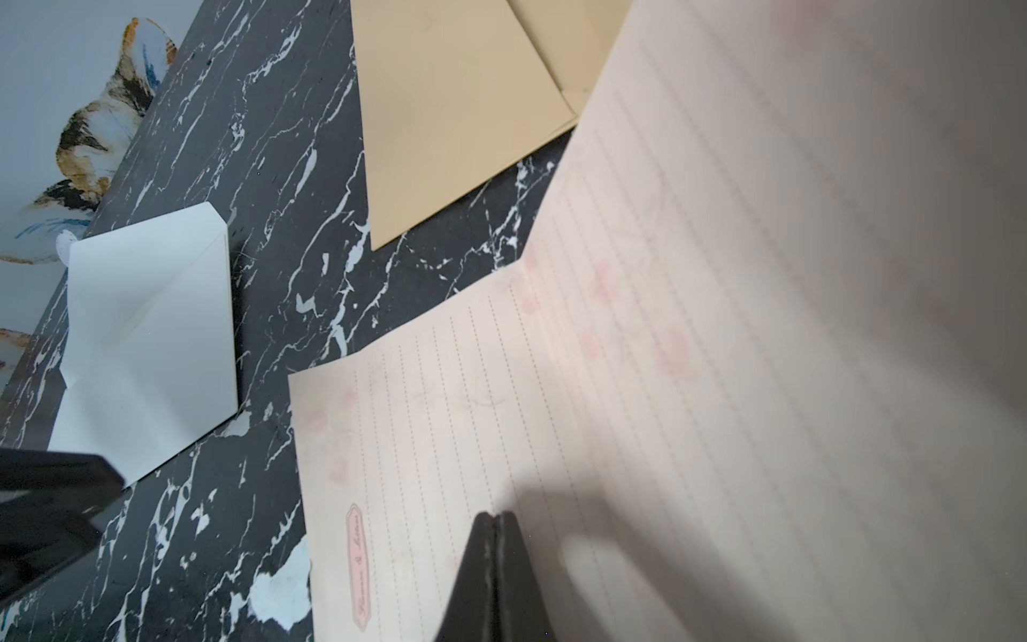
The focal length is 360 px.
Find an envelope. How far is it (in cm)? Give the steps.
Location: (147, 364)
Endpoints: (130, 225), (146, 474)
Span in the image = √((146 − 130)² + (474 − 225)²) = 250 px
Physical span ≈ 14.2 cm
Distance = focal length × physical span ÷ span in the image = 360 × 14.2 ÷ 250 = 20.4 cm
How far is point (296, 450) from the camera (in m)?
0.148
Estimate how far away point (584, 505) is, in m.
0.090
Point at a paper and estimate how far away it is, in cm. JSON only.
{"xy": [714, 237], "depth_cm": 5.5}
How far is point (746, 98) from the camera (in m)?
0.049
